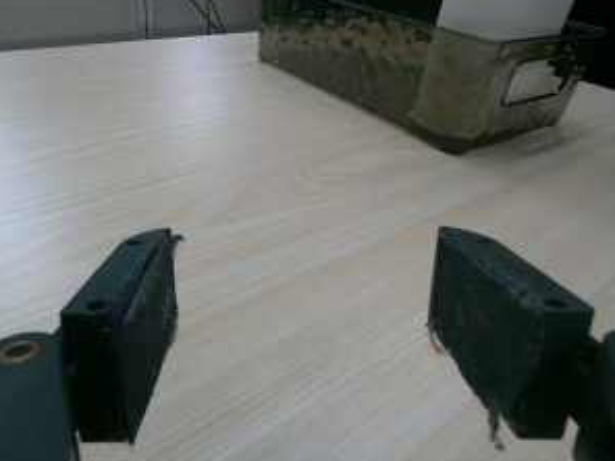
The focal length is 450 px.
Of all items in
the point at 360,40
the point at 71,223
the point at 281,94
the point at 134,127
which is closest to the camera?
the point at 71,223

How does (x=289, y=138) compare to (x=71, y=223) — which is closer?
(x=71, y=223)

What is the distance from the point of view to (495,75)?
0.33 m

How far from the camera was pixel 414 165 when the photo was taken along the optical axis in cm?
33.3

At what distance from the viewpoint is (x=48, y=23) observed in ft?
4.18

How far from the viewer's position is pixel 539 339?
0.232 ft

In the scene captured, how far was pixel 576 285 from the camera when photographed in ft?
0.76

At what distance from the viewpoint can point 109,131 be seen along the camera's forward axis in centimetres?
32.5

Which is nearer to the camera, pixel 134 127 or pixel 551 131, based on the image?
pixel 134 127

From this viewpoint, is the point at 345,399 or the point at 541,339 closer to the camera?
the point at 541,339

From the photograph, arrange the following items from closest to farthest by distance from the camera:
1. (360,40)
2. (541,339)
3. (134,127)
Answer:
(541,339) → (134,127) → (360,40)

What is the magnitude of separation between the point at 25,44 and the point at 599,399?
1591 millimetres

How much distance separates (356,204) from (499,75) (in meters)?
0.15

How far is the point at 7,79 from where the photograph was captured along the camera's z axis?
39.8 centimetres

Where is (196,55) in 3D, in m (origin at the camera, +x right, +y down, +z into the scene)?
(-0.136, -0.214, 0.537)

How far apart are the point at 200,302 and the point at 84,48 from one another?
0.47 metres

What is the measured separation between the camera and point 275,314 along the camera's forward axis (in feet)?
0.62

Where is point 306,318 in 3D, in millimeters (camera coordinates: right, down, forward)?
(-1, 37, 189)

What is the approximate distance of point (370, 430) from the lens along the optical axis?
15.0 centimetres

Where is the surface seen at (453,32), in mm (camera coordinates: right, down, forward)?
(103, -141, 327)

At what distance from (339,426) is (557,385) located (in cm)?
9.2

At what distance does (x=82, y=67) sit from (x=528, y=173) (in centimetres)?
43.4

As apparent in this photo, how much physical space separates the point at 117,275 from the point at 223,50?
558 mm
